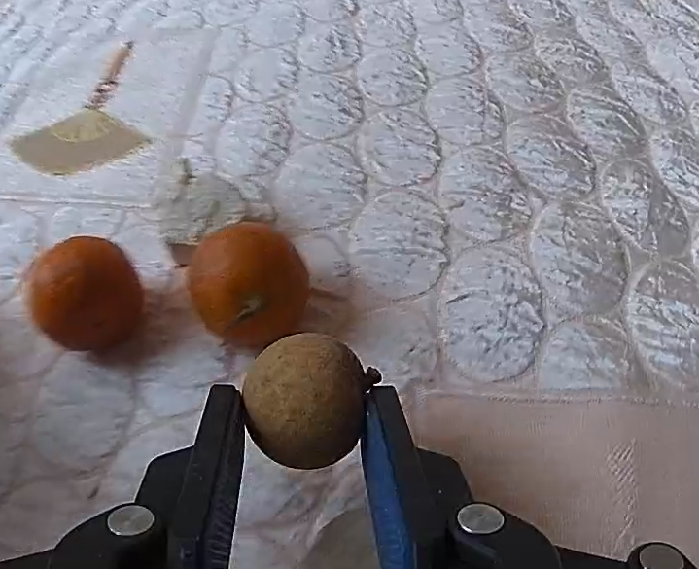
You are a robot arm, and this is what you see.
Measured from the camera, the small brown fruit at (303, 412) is 11.2 cm away.
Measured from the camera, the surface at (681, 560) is 6.9 cm away.
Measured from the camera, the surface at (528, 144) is 20.8 cm away.
